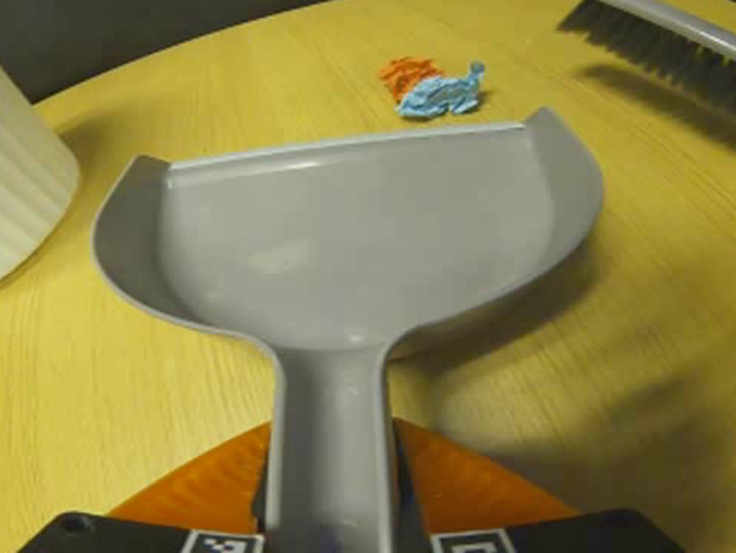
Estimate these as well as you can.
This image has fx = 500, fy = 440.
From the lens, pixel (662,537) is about 2.5 inches away.
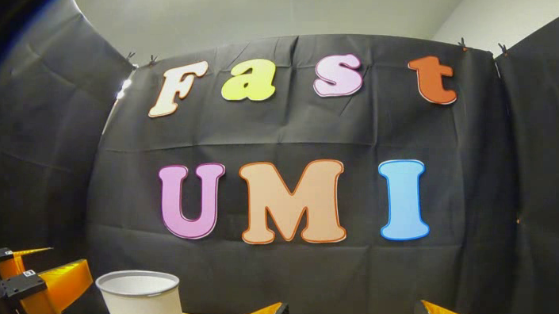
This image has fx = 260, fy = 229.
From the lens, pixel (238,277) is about 28.4 inches away.
